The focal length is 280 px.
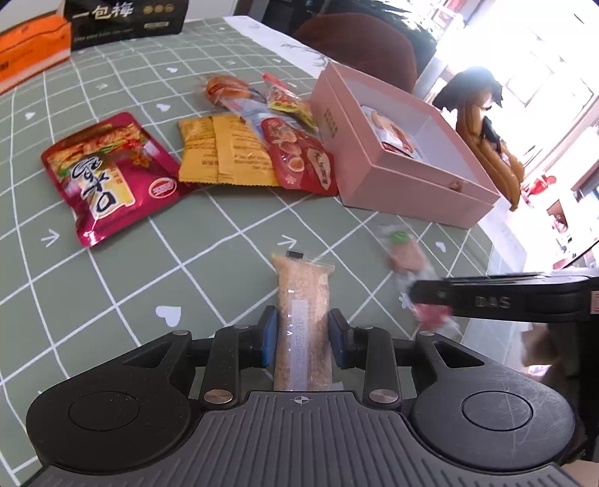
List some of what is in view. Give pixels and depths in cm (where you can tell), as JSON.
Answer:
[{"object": "black box", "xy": [124, 18]}, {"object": "maroon pouch", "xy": [109, 175], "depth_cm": 16.1}, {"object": "bun", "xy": [224, 86], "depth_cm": 25.7}, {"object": "pink open box", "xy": [393, 180], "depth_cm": 22.8}, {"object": "red packet", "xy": [299, 157], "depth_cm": 23.4}, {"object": "orange box", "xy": [29, 49]}]

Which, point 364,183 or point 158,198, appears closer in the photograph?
point 158,198

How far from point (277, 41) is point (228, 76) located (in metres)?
0.306

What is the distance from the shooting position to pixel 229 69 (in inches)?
13.38

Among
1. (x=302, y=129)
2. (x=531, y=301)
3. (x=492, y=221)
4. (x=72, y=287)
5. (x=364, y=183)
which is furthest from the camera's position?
(x=492, y=221)

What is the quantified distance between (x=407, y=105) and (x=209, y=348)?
1.404 feet

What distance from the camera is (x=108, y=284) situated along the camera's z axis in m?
0.143

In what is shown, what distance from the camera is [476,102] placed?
4.871ft

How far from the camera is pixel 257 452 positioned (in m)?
0.043

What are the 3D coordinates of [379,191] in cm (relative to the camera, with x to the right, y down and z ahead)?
(7.1, -5.1, 24.0)

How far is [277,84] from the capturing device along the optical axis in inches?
11.71

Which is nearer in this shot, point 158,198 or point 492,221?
point 158,198

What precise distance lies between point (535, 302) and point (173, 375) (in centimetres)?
14.7

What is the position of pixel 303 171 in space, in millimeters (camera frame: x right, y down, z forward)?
(3, -66, 232)

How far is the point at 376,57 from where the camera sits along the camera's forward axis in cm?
81.8

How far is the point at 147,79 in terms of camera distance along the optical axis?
265 millimetres

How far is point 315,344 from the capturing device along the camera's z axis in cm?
13.6

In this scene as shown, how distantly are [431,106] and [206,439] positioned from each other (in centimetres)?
48.0
